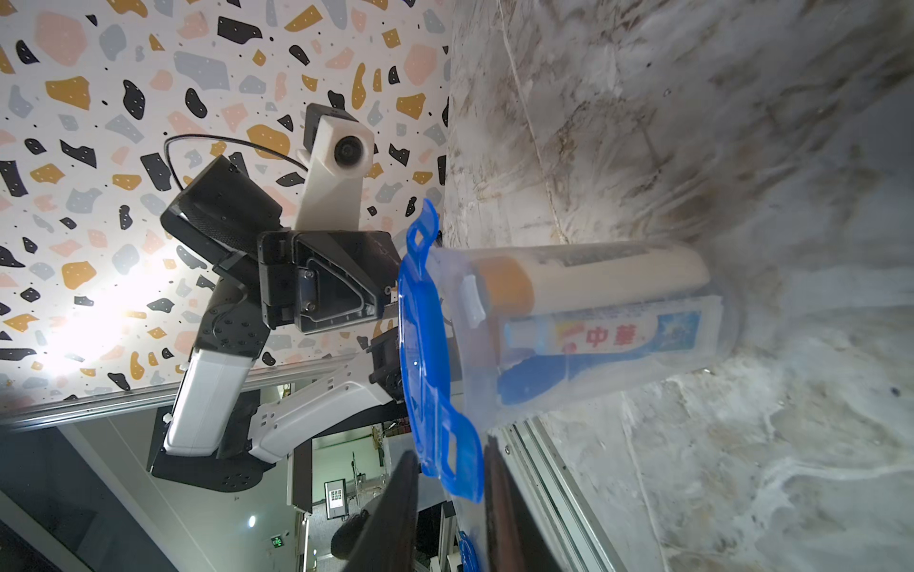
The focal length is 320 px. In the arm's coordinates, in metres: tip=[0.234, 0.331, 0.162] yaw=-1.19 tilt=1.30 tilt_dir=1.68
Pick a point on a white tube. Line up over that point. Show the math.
White tube: pixel (618, 337)
Going straight down, the gripper lands at: (456, 466)
Gap right in the image ≈ -0.031 m (as if seen from straight overhead; perspective puts the point's pixel right of the landing spot)
Gap up in the image ≈ 0.018 m
Image right, in the arm's axes = (cos(yaw), sin(yaw)) = (cos(-1.19), sin(-1.19)) = (0.372, -0.928)
Image up, in the arm's axes = (-sin(yaw), cos(yaw)) = (0.928, 0.372)
Move = gap right × image right + gap up × image up = -0.031 × (0.372, -0.928) + 0.018 × (0.928, 0.372) = (0.005, 0.035) m
Goal = tip + move = (0.234, 0.331) + (0.005, 0.035) = (0.239, 0.366) m
Distance to move = √(0.005² + 0.035²) = 0.035 m
Lined up before moving (within 0.02 m)? 0.035 ≥ 0.02, so no
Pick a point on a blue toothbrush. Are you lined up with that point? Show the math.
Blue toothbrush: pixel (533, 382)
Going straight down, the gripper lands at: (456, 466)
Gap right in the image ≈ -0.027 m (as if seen from straight overhead; perspective puts the point's pixel right of the landing spot)
Gap up in the image ≈ 0.006 m
Image right, in the arm's axes = (cos(yaw), sin(yaw)) = (cos(-1.19), sin(-1.19)) = (0.372, -0.928)
Image up, in the arm's axes = (-sin(yaw), cos(yaw)) = (0.928, 0.372)
Move = gap right × image right + gap up × image up = -0.027 × (0.372, -0.928) + 0.006 × (0.928, 0.372) = (-0.004, 0.027) m
Goal = tip + move = (0.234, 0.331) + (-0.004, 0.027) = (0.230, 0.358) m
Distance to move = √((-0.004)² + 0.027²) = 0.027 m
Lined up (within 0.02 m)? 0.027 ≥ 0.02, so no
